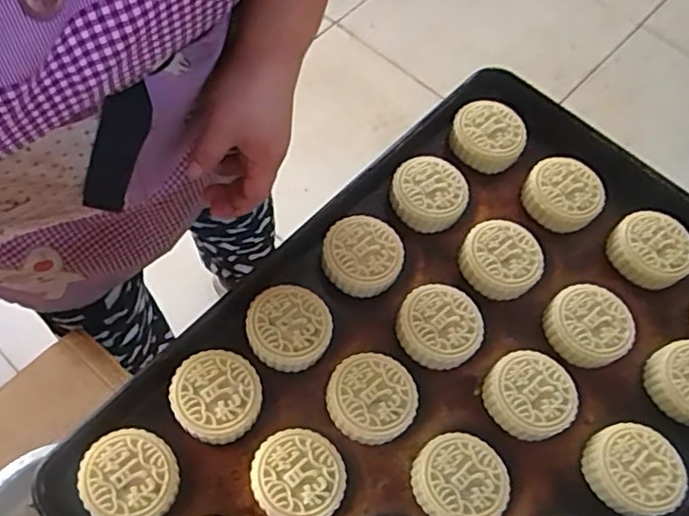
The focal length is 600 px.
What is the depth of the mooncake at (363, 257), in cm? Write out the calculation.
Opposite edges: (320, 256), (404, 256)
Physical span ≈ 7.5 cm
Apparent span = 404 - 320 = 84 px
Distance = focal length × physical span / apparent span = 600 × 7.5 / 84 = 53.6 cm
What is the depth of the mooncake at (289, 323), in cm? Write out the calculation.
Opposite edges: (245, 328), (333, 328)
Physical span ≈ 7.4 cm
Apparent span = 333 - 245 = 88 px
Distance = focal length × physical span / apparent span = 600 × 7.4 / 88 = 50.5 cm
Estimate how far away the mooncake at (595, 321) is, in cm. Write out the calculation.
Opposite edges: (542, 325), (635, 325)
Physical span ≈ 8.1 cm
Apparent span = 635 - 542 = 93 px
Distance = focal length × physical span / apparent span = 600 × 8.1 / 93 = 52.3 cm
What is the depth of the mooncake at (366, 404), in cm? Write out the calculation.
Opposite edges: (325, 397), (418, 397)
Physical span ≈ 7.6 cm
Apparent span = 418 - 325 = 93 px
Distance = focal length × physical span / apparent span = 600 × 7.6 / 93 = 49.0 cm
